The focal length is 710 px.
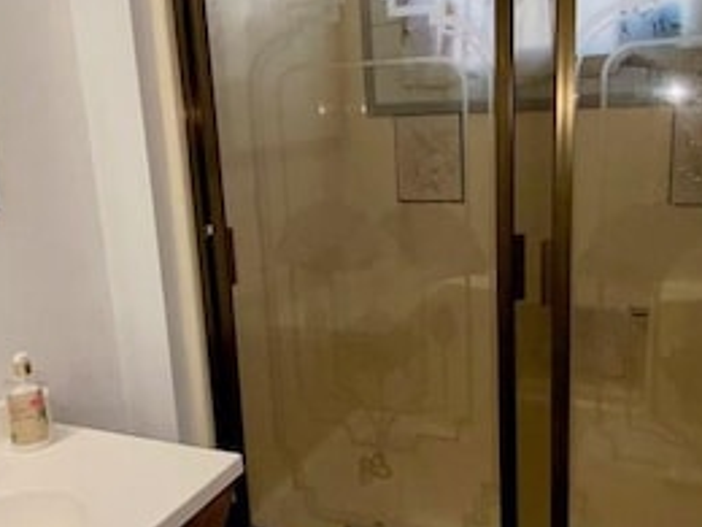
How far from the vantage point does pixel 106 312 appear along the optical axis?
1.68 metres

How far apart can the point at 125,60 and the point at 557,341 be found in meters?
1.10

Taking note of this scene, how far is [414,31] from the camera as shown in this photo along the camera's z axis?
174cm

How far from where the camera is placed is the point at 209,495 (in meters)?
1.20

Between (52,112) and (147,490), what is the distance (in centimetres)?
81

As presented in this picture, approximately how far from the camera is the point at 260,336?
197 centimetres

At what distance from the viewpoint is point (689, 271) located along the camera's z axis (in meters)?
1.76

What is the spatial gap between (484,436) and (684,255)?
2.28ft

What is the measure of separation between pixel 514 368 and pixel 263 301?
2.37 ft

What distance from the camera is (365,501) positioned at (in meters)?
2.01

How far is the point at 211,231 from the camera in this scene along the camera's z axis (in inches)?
69.7

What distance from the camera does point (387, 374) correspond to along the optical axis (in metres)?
2.09

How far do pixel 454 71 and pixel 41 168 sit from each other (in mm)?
952

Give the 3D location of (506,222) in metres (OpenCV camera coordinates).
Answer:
(0.35, -0.09, 1.54)

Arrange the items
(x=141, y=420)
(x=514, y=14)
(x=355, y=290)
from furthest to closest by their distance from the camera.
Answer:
1. (x=355, y=290)
2. (x=141, y=420)
3. (x=514, y=14)

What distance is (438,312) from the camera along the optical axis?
75.8 inches

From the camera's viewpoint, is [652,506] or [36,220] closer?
[36,220]

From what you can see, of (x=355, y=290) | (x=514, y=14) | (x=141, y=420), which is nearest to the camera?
(x=514, y=14)

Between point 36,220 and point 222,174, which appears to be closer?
point 36,220

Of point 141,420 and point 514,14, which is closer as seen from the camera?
point 514,14

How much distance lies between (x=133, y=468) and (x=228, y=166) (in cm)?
80

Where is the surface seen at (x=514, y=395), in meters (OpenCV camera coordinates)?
(0.39, 0.31, 1.62)

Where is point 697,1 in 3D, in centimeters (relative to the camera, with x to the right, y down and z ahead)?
(78, -58, 152)
